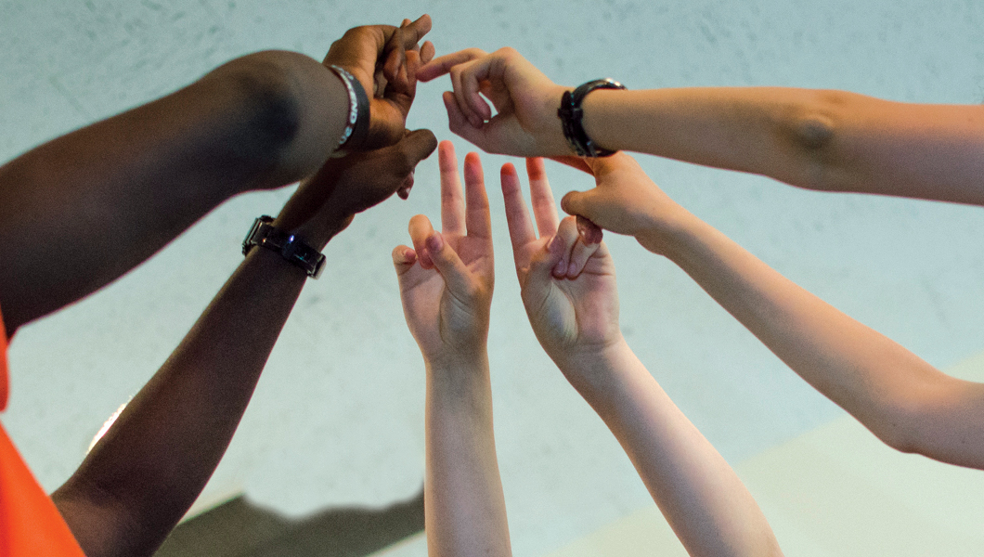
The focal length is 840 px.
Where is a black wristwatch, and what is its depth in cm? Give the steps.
Pixel: (284, 246)
Endpoints: (250, 228), (324, 266)
Size in pixels = √((324 - 250)² + (266 - 228)²) = 83 px
Actual size ≈ 6.5 cm
Depth = focal length · actual size / size in pixels = 840 · 6.5 / 83 = 65.8 cm
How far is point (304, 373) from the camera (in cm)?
92.2
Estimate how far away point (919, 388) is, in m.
0.498
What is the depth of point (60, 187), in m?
0.436
